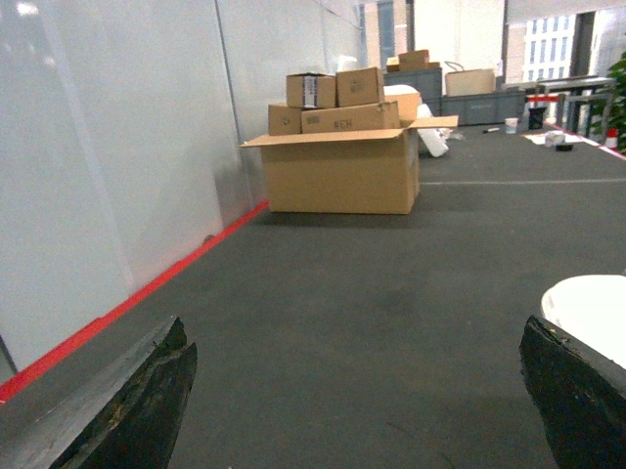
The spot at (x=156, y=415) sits 7.9 centimeters from the camera.
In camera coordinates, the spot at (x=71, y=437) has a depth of 6.1 centimeters.
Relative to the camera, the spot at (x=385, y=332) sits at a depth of 63.9 centimeters.
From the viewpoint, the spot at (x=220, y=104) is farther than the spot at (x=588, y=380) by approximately 116.3 centimeters.
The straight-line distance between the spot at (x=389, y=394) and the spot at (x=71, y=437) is 49.5 centimeters.
